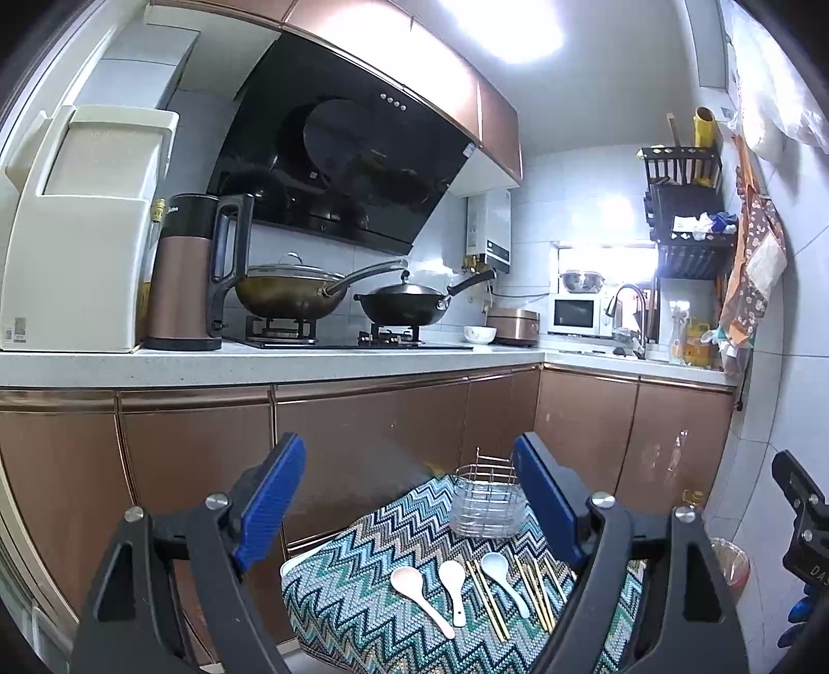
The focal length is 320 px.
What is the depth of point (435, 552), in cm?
49.1
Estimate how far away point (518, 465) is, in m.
0.12
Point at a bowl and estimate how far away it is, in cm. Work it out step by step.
Location: (473, 333)
Opposite edges: (463, 335), (495, 335)
Size in the image = 495 - 463 = 32 px
True size ≈ 17.2 cm
Distance from the camera = focal length × true size / size in the image = 320 × 17.2 / 32 = 172.0 cm
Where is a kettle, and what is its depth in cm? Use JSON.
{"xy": [191, 284], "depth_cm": 40.7}
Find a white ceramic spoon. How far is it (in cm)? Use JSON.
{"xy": [450, 572], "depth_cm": 43.1}
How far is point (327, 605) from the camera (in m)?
0.34
